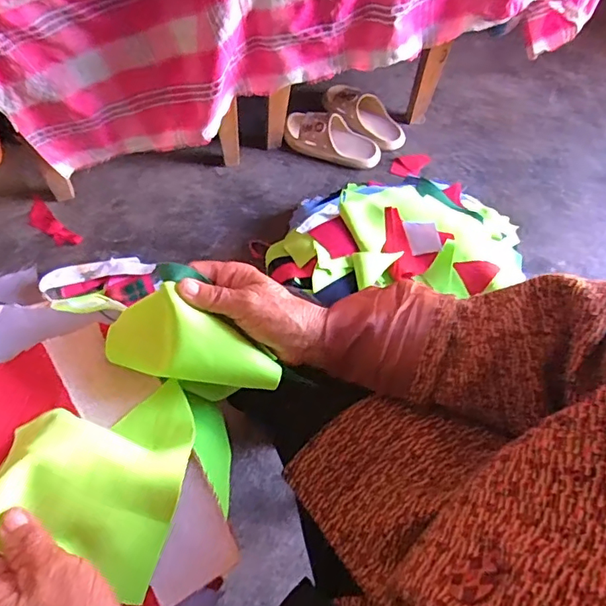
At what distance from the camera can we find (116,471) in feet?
1.064

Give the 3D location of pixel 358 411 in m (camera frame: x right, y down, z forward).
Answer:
(0.044, 0.085, 0.420)

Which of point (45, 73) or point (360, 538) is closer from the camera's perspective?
point (360, 538)

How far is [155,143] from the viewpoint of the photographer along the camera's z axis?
34.24 inches

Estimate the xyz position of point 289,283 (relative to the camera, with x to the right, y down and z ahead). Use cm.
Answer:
(-2.3, -3.4, 82.5)

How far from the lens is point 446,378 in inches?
15.16

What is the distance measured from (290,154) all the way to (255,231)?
0.739 feet

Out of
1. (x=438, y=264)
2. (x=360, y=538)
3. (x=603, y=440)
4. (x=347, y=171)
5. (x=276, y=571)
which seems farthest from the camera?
(x=347, y=171)

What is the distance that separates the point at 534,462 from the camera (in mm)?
282

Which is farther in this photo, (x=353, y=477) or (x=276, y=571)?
(x=276, y=571)

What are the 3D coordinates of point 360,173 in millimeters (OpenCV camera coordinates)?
(125, -287, 1090)

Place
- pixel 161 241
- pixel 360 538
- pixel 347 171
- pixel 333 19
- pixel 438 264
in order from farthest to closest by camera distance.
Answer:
pixel 347 171 → pixel 161 241 → pixel 438 264 → pixel 333 19 → pixel 360 538

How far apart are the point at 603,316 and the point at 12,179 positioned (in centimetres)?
108.4

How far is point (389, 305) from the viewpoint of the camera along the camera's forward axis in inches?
16.02

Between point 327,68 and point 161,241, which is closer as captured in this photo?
point 327,68

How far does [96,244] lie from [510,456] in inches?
33.85

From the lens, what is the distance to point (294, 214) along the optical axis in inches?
37.86

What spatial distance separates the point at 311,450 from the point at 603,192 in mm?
1011

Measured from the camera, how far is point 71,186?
0.972 meters

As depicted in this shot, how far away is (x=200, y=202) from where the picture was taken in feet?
3.323

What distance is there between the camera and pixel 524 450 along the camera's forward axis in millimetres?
291

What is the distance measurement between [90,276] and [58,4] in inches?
17.78

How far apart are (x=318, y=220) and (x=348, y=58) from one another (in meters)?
0.279
